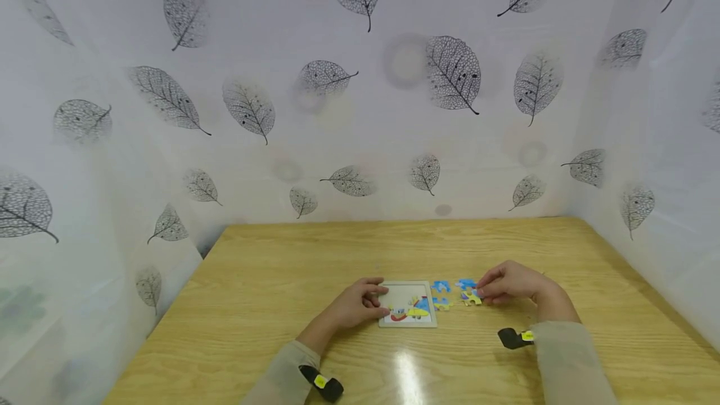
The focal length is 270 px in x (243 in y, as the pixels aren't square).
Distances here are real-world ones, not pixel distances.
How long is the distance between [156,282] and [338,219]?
43.6 centimetres

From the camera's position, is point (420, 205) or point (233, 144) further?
point (420, 205)

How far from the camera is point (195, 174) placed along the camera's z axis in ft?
2.218

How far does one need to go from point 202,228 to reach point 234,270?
193 mm

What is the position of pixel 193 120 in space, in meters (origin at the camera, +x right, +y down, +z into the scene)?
(-0.370, -0.200, 0.587)

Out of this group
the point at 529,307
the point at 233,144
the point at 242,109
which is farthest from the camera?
the point at 233,144

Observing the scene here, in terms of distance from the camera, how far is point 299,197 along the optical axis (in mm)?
718

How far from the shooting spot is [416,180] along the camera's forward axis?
26.26 inches

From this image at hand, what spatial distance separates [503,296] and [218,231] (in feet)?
2.404

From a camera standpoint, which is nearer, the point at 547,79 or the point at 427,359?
the point at 427,359

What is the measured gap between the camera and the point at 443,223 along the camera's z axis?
73.0 cm

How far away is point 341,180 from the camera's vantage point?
2.232 feet

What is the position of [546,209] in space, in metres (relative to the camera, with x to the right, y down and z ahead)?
(0.493, 0.021, 0.706)

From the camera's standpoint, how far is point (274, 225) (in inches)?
30.33

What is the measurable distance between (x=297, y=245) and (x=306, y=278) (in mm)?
125

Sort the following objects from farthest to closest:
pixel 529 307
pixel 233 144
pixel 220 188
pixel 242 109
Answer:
1. pixel 220 188
2. pixel 233 144
3. pixel 242 109
4. pixel 529 307

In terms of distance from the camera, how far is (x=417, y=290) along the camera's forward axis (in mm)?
558

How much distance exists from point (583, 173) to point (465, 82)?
0.410 meters

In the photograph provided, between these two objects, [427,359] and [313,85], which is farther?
[313,85]

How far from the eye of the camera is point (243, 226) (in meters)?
0.774

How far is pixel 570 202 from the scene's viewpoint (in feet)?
2.228

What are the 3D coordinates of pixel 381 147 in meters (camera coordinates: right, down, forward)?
(0.048, -0.140, 0.612)

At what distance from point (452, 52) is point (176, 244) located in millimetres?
724
